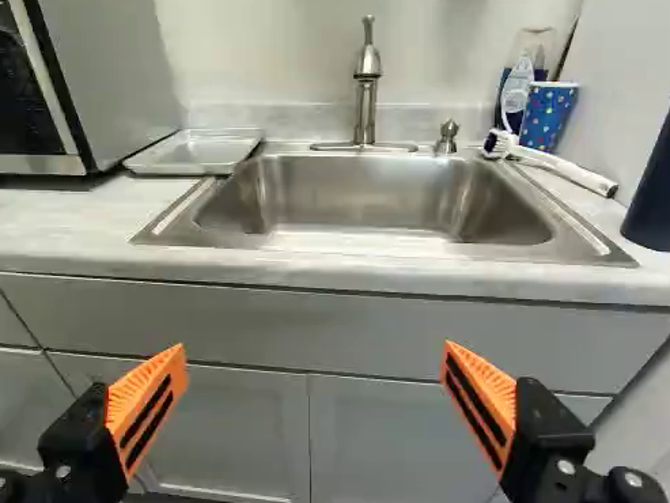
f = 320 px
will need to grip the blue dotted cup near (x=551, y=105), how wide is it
8.2cm
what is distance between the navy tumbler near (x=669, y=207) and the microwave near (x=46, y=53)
85.3cm
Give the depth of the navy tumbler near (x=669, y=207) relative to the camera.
36.7cm
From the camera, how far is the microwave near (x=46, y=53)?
46.8cm
